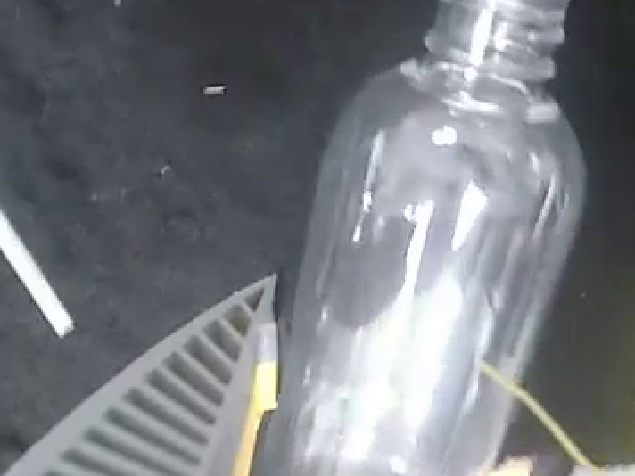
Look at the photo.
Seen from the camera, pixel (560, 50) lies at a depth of 144 mm.
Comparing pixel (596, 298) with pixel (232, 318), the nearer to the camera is pixel (232, 318).
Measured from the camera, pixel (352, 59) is 149 mm away.
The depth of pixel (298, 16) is 147 mm.
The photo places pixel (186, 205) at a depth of 166 mm.
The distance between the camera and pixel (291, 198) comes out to 162 mm.
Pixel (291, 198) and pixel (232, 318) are 47 mm apart.
